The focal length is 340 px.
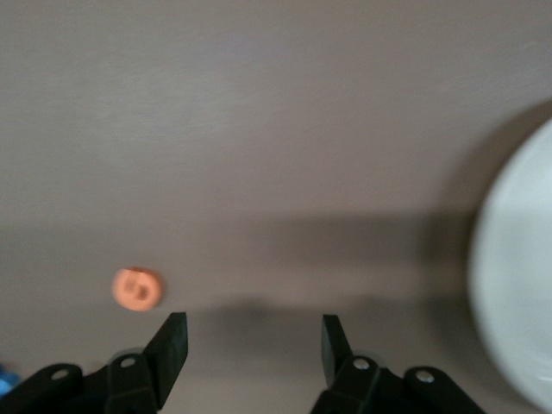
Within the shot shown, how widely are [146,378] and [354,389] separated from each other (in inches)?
2.55

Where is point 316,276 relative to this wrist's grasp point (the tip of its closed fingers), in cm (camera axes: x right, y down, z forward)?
(3.5, -1.8, 4.1)

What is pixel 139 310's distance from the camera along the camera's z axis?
0.202 meters

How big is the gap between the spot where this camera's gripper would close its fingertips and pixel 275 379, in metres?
0.072

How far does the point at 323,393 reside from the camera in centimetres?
9.1

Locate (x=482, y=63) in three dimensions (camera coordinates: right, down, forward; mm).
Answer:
(116, -82, 187)

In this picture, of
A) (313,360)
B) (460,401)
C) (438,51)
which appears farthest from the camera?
(313,360)

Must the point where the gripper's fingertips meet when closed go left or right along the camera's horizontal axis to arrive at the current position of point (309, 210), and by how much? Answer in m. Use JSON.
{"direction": "right", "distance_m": 0.029}

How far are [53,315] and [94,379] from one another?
0.130 m

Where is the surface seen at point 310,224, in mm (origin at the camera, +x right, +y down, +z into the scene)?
(19, 10, 201)

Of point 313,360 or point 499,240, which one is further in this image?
point 313,360

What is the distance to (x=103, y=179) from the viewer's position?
20.1 centimetres

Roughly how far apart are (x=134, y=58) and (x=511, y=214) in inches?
9.23

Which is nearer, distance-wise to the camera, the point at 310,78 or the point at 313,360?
the point at 310,78

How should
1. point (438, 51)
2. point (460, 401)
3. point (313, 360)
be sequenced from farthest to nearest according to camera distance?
point (313, 360)
point (438, 51)
point (460, 401)

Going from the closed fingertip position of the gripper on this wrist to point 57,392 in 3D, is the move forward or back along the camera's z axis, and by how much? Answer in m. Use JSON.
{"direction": "back", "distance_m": 0.067}

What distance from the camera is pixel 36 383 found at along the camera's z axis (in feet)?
0.331

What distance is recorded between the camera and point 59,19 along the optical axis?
192mm

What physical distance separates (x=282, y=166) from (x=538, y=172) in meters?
0.144

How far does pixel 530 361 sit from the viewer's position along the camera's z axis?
198mm

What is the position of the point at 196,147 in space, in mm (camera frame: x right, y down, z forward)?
(-49, -36, 198)

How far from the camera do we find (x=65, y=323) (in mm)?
213

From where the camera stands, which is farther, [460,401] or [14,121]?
[14,121]

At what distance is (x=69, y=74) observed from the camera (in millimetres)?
195

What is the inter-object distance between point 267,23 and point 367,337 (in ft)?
0.647

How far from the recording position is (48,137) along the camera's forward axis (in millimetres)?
199

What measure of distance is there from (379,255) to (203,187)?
114mm
